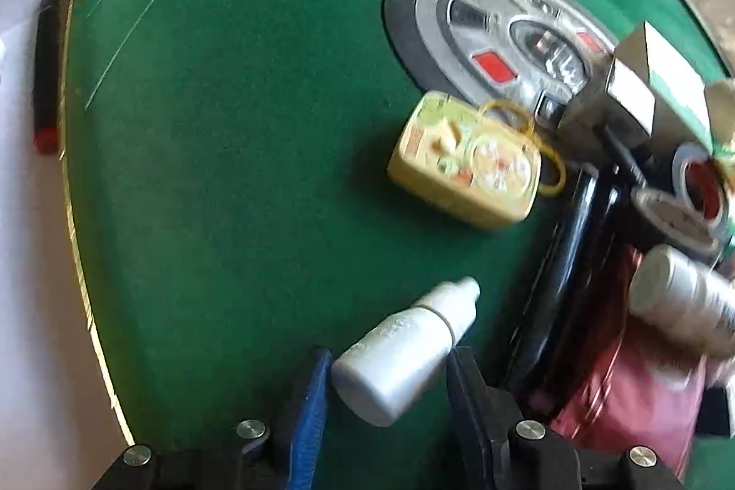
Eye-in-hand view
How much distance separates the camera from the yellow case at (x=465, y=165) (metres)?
about 0.151 metres

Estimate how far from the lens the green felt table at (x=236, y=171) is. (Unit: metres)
about 0.149 metres

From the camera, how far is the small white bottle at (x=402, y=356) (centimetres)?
about 10.0 centimetres

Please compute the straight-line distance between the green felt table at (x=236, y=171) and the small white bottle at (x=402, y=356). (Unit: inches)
about 4.1 inches

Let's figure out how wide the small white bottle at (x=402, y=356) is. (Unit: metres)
about 0.022 metres

